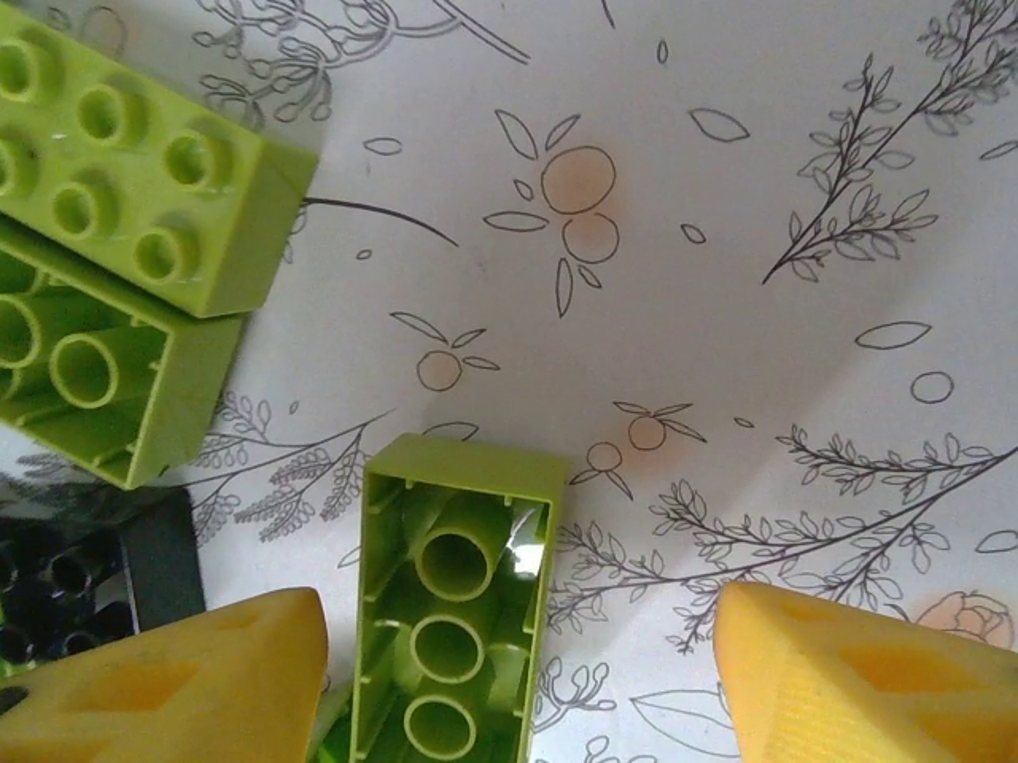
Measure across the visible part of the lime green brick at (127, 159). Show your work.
Real size ≈ 3.1 cm
Edges: (82, 254), (164, 85)
Size in pixels = √((164 − 82)² + (254 − 85)²) = 188 px
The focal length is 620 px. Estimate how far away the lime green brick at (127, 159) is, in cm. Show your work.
Depth = focal length × real size / size in pixels = 620 × 3.1 / 188 = 10.2 cm
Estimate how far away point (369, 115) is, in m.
0.110
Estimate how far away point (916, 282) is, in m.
0.099
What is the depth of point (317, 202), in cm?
11.5
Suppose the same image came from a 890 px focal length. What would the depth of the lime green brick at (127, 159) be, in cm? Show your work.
Depth = focal length × real size / size in pixels = 890 × 3.1 / 188 = 14.7 cm
